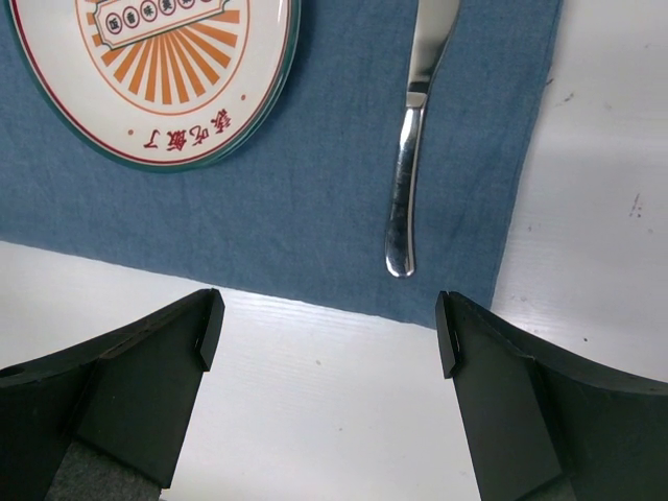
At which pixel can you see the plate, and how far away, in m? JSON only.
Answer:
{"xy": [157, 73], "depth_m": 0.269}

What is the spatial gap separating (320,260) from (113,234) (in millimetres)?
167

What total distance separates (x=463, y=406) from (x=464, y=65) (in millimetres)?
183

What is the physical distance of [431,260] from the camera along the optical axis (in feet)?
0.859

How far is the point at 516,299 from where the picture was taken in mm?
264

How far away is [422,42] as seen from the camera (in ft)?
0.743

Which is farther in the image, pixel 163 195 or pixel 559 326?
pixel 163 195

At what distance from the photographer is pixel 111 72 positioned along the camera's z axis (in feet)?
0.905

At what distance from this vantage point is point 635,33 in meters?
0.208

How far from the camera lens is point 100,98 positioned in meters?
0.280

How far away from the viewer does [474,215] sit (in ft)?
0.812

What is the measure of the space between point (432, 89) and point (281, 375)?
23.7 centimetres

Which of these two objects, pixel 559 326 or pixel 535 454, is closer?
pixel 535 454

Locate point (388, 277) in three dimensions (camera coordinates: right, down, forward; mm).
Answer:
(30, 20, 274)

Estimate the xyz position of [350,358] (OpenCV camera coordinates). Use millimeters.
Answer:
(5, 83, 308)

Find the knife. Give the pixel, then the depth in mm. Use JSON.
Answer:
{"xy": [412, 157], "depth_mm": 247}

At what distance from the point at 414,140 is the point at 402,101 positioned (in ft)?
0.077

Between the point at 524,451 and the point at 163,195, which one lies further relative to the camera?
the point at 163,195

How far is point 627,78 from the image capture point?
214 mm
